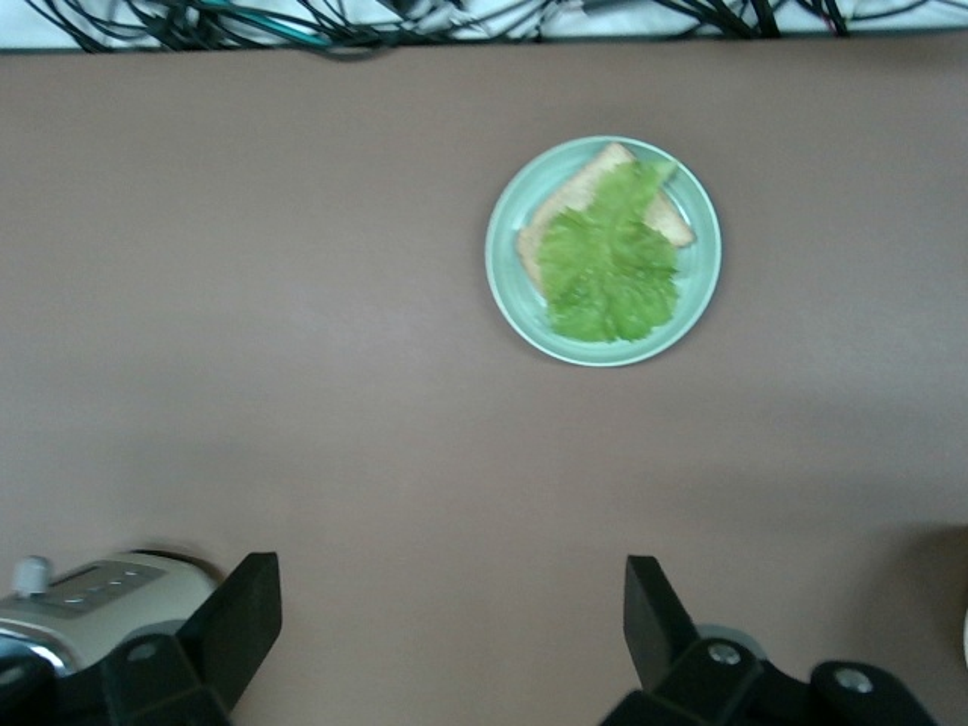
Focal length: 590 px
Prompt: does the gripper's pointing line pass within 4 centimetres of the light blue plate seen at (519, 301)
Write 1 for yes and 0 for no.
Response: 0

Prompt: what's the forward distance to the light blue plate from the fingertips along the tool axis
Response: 37.8 centimetres along the approach axis.

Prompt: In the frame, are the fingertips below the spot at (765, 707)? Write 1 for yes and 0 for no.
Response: 0.

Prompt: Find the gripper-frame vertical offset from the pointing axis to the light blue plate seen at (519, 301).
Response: Go 9.1 centimetres up.

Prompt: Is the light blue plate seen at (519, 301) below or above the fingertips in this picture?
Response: In the picture, the light blue plate seen at (519, 301) is above the fingertips.

